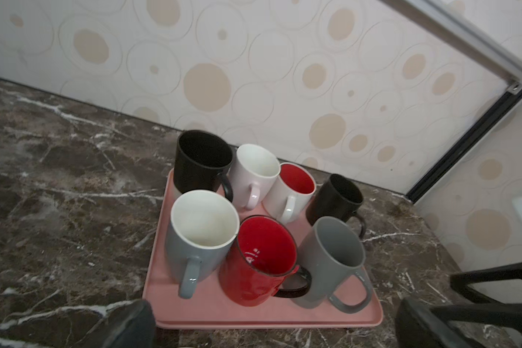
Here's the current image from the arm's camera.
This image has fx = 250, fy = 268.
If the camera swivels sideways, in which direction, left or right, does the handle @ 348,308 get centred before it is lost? right
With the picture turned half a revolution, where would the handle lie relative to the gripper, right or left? left
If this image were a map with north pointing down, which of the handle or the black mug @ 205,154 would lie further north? the handle
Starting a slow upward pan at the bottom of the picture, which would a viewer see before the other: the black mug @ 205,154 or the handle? the handle
